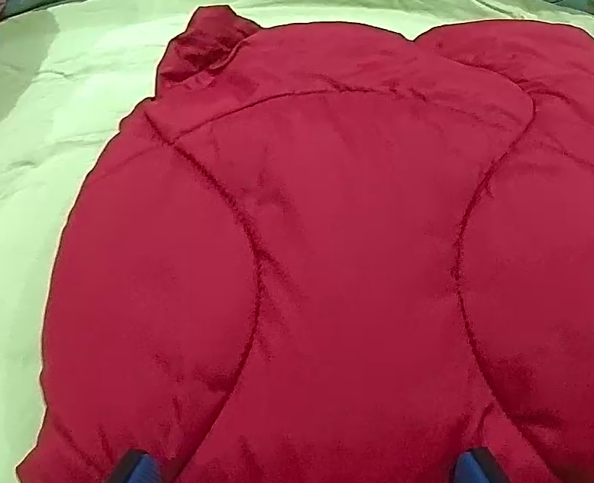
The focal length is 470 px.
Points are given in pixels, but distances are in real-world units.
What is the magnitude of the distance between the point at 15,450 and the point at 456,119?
0.775ft

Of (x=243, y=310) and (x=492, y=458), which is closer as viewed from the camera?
(x=492, y=458)

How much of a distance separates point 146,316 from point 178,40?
8.28 inches

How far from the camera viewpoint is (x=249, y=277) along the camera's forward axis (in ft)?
0.451

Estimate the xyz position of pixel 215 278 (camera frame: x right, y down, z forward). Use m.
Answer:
(-0.024, 0.011, 0.139)

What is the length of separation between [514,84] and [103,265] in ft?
0.702

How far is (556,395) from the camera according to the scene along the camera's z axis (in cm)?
11.2

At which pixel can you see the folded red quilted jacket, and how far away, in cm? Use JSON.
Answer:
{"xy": [407, 302], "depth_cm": 12.8}

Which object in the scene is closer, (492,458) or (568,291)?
(492,458)

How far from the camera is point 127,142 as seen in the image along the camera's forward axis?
7.73 inches

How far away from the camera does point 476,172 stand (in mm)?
158

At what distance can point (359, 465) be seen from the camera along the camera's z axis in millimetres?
109

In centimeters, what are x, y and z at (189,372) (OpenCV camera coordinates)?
(-2.9, 3.5, 12.3)

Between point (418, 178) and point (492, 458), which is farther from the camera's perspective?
point (418, 178)

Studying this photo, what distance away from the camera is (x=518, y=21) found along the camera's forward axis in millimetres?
275

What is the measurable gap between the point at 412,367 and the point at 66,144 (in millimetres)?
317

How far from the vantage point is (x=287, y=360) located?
12.1 cm

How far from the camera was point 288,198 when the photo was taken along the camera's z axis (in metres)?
0.155
